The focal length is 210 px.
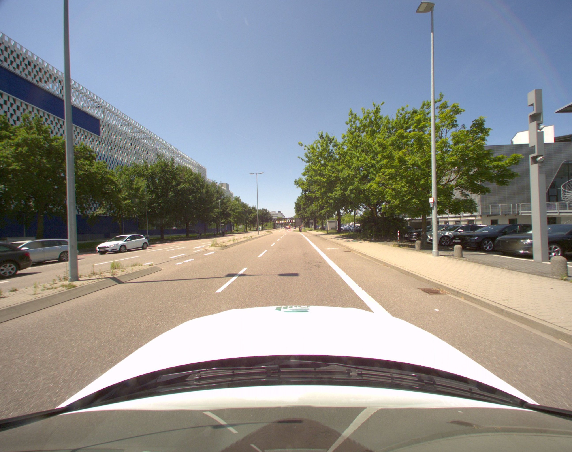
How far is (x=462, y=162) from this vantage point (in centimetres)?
1106

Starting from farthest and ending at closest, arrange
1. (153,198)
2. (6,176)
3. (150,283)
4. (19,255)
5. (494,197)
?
(153,198)
(494,197)
(6,176)
(19,255)
(150,283)

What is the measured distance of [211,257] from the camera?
1113 centimetres

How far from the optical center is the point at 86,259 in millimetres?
13632

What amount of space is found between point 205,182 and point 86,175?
98.7 ft

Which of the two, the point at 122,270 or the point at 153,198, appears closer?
the point at 122,270

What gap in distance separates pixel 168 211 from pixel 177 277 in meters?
40.8

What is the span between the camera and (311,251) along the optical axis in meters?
13.1

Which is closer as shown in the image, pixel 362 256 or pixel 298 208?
pixel 362 256

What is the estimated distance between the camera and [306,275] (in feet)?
21.9

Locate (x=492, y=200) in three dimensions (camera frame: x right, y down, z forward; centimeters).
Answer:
(2732, -329, 2893)

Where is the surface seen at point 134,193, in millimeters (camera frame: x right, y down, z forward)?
(-22808, -4555, 31381)

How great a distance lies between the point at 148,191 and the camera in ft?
129

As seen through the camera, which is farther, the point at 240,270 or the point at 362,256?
the point at 362,256

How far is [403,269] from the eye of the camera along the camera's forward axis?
7.04 meters

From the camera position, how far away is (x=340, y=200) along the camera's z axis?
22.1 m

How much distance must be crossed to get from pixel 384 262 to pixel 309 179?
13.4 meters

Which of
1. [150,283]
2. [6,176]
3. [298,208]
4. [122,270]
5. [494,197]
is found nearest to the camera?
[150,283]

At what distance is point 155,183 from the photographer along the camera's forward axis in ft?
130

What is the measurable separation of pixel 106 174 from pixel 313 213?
3905cm

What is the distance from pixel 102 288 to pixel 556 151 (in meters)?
48.2

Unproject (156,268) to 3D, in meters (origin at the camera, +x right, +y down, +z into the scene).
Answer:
(-4.78, 1.53, 7.65)

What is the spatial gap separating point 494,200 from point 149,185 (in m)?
53.8
